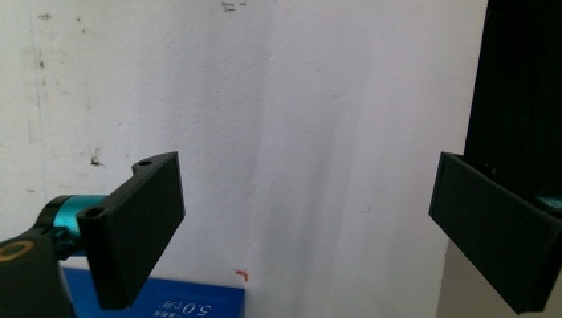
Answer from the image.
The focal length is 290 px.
In this image, the depth of pixel (423, 135) is roughly 7.6 inches.
The picture puts pixel (137, 115) at a depth of 7.9 inches.
Of the pair pixel (293, 171) and pixel (517, 236), the one farther out is pixel (293, 171).
Measured from the camera, pixel (225, 178) is 8.0 inches away.
Pixel (439, 151) is at a depth of 7.6 inches.
From the viewpoint of this photo, pixel (182, 62) is 7.7 inches away.
